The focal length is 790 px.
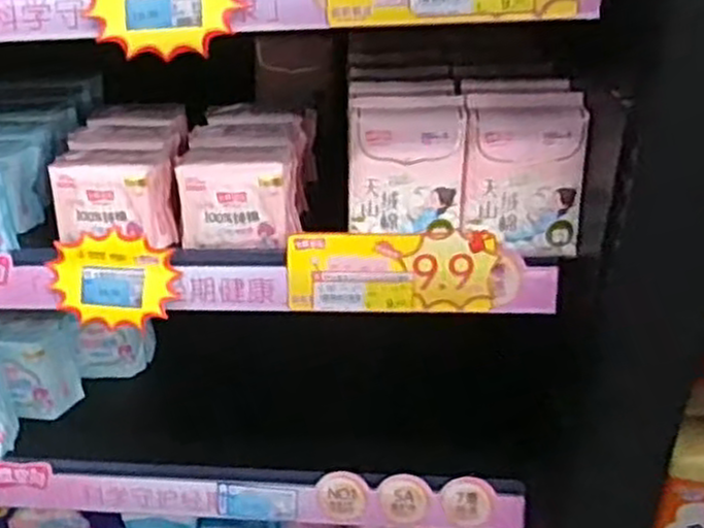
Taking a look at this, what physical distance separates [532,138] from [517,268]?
11.2 centimetres

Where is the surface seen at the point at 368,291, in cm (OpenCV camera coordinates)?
(1.2, 2.5, 73.0)

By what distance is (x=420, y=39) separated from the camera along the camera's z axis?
852 mm

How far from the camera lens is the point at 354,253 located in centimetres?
72.1

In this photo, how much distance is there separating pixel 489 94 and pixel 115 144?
0.35 metres

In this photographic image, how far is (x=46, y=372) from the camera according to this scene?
89.6 cm

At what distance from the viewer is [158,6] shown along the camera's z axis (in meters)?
0.60

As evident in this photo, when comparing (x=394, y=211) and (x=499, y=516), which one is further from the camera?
(x=499, y=516)

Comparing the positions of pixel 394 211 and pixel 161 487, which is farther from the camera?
pixel 161 487

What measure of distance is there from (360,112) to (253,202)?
0.12 meters

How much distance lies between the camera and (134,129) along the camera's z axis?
0.82m

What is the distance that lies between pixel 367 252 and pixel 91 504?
426mm

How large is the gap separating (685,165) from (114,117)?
562 mm

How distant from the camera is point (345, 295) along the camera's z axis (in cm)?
73.0

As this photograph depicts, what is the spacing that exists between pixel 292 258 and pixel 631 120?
29.2 cm

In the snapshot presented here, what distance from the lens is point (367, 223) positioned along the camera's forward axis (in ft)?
2.39

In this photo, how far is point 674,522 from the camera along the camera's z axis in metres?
0.82

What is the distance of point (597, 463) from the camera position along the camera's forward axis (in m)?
0.83

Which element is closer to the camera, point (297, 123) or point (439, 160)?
point (439, 160)

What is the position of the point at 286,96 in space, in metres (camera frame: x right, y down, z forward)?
(-0.087, -0.213, 1.018)

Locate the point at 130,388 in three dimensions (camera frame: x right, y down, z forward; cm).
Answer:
(-29.9, 16.8, 103.5)
